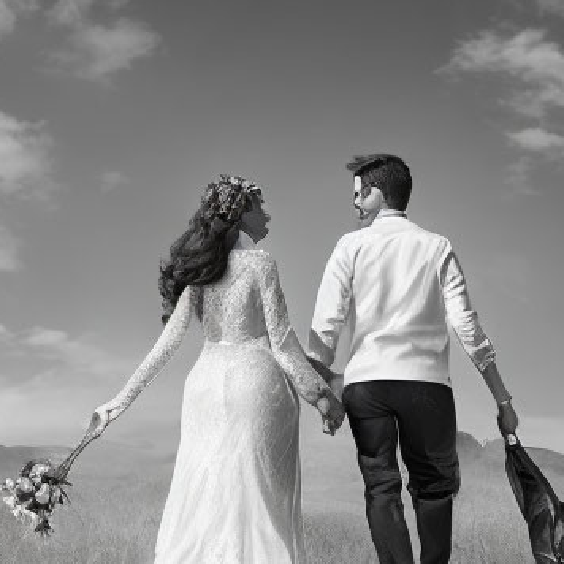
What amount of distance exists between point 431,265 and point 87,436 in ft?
8.22

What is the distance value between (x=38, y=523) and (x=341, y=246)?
2.62 meters

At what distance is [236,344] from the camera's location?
6.42 meters

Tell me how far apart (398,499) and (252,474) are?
0.98m

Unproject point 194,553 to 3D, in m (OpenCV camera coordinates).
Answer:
(-0.55, 1.75, 6.21)

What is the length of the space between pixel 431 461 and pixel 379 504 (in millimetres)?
451

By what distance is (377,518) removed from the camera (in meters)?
6.29

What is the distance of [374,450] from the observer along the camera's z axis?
6264 mm

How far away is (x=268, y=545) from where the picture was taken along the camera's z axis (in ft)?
20.2

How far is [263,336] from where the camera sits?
6.46 m

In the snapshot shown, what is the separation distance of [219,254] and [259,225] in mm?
368

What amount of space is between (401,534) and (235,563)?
1098 millimetres

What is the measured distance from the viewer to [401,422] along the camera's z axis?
6.25m

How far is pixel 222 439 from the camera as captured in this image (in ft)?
20.7

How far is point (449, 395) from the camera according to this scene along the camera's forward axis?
6354 millimetres

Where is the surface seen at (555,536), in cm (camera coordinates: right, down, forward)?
(188, 175, 636)

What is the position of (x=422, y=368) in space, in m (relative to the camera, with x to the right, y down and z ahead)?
(0.94, 0.58, 6.25)

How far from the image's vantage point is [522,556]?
28.7ft
